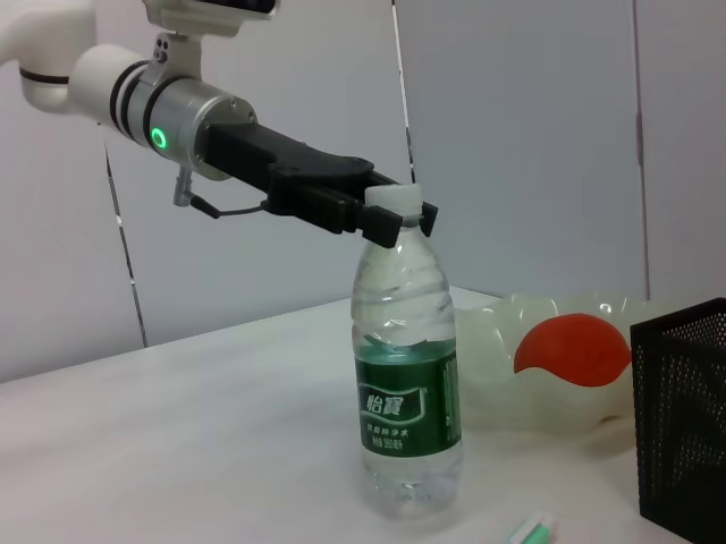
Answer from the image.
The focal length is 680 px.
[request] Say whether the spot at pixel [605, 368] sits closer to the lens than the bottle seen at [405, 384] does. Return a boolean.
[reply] false
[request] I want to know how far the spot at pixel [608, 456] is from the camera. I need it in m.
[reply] roughly 0.452 m
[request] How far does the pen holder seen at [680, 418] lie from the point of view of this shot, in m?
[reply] roughly 0.343 m
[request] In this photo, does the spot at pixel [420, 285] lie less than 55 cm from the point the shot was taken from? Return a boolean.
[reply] true
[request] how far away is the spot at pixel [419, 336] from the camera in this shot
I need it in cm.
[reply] roughly 37.6 cm
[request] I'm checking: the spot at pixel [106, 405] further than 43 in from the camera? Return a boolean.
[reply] false
